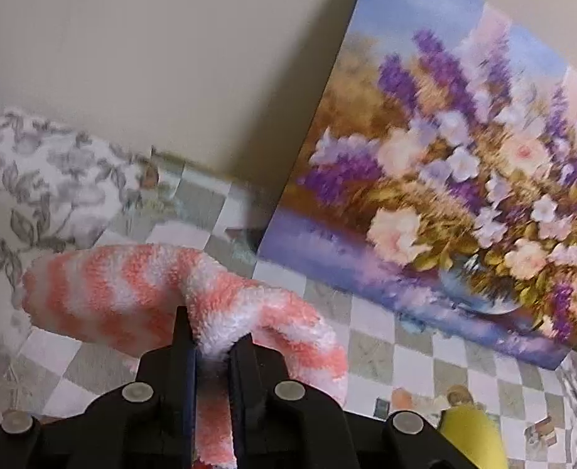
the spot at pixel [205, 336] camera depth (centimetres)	10
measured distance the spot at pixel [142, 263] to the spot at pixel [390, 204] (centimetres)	38
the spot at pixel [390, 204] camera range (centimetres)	45
